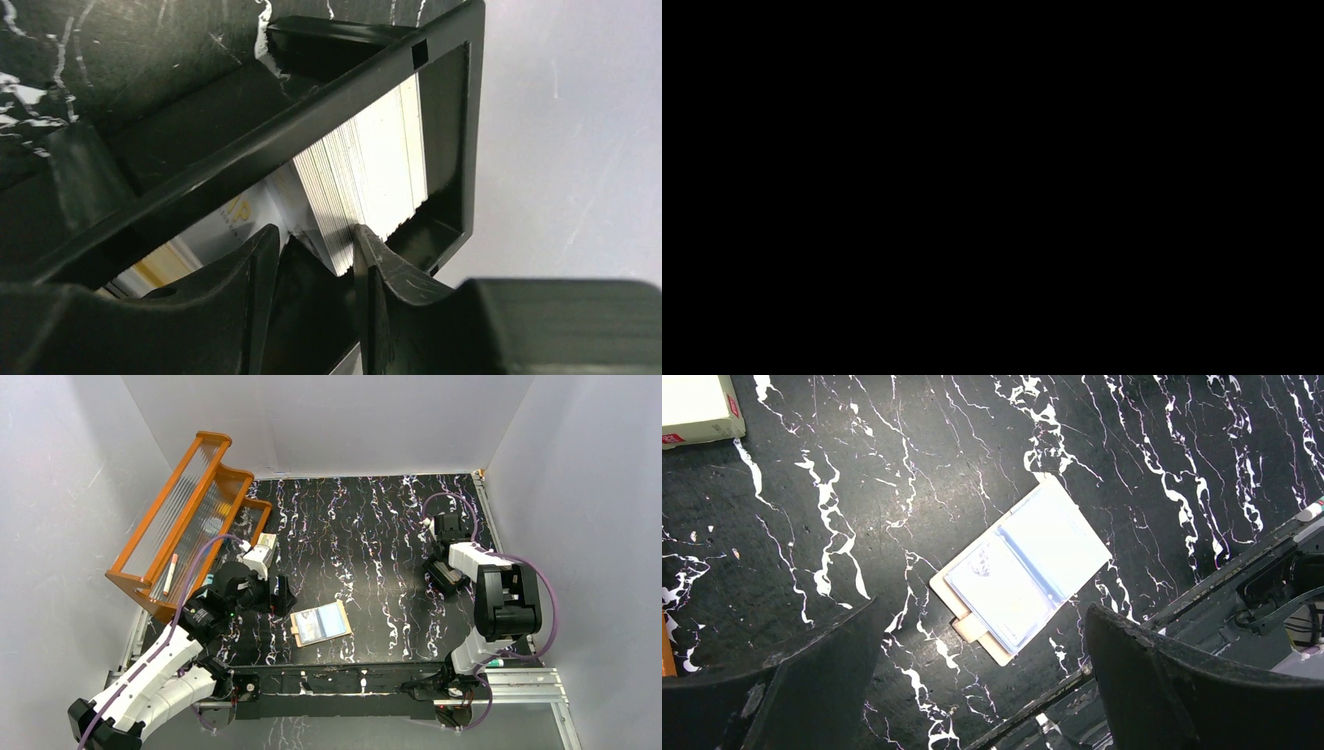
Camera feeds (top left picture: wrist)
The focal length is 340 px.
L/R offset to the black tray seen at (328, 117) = right 7 mm
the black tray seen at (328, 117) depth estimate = 88 mm
